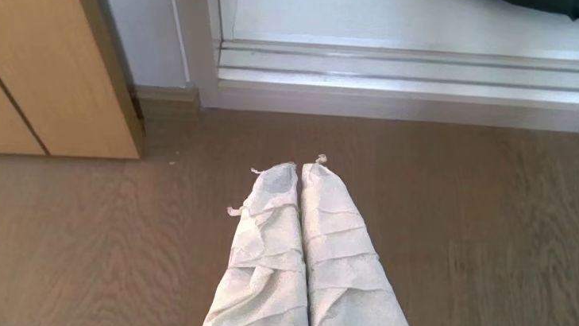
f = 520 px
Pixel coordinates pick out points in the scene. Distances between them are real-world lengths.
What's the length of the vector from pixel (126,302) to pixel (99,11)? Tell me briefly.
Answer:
About 40.8 centimetres apart.
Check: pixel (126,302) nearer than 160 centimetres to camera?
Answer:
Yes.
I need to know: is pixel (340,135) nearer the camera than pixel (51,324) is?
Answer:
No.
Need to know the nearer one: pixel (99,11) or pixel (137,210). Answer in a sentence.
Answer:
It looks like pixel (99,11) is nearer.
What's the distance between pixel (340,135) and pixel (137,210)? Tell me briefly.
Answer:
approx 37.4 centimetres
